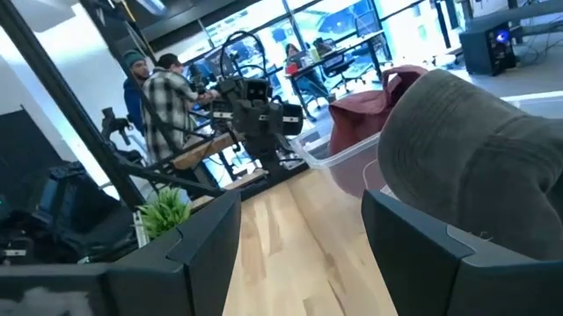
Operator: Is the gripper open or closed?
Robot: It's open.
Operator: Who's closer to the camera, the grey cap at (x=476, y=167) or the maroon cap at (x=374, y=111)?
Robot: The grey cap
Operator: How far away from the viewer does the point at (x=250, y=21) sit? A rough figure will do.
Robot: Roughly 419 cm
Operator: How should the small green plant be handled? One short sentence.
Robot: Hold it by its base and keep it upright, so the leaves aren't crushed.
Operator: Does the point at (x=143, y=159) appear closer to the camera than the point at (x=359, y=290) in this picture?
Robot: No
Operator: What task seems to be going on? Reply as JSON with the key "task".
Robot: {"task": "moving soft fabric items, which look like caps, into or out of a clear plastic bin"}
